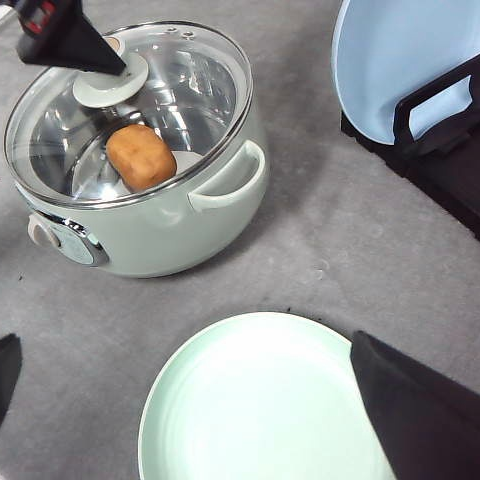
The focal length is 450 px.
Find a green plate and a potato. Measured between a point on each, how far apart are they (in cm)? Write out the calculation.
Green plate: at (256, 400), depth ≈ 37.4 cm
Potato: at (139, 154), depth ≈ 44.0 cm
Difference in the image plane ≈ 23.9 cm
Depth difference = 44.0 − 37.4 = 6.6 cm
Total distance = √(difference in the image plane² + depth difference²) = √(23.9² + 6.6²) = 24.8 cm
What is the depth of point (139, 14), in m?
0.774
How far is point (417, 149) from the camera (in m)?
0.454
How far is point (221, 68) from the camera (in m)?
0.433
